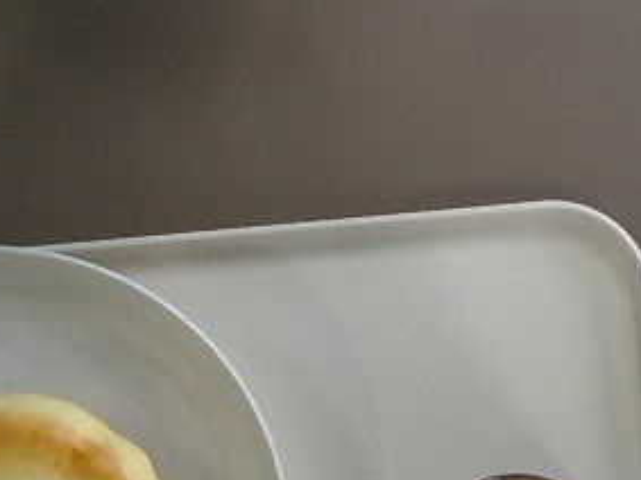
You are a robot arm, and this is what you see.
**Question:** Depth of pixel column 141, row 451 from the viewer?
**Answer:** 0.350 m

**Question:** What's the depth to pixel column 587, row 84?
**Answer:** 0.373 m

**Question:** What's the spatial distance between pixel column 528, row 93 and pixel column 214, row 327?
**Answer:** 0.140 m

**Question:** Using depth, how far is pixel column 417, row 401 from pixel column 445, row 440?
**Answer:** 0.016 m

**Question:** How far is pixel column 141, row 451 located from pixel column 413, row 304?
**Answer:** 0.101 m

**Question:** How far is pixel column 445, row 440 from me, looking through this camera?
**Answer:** 0.360 m

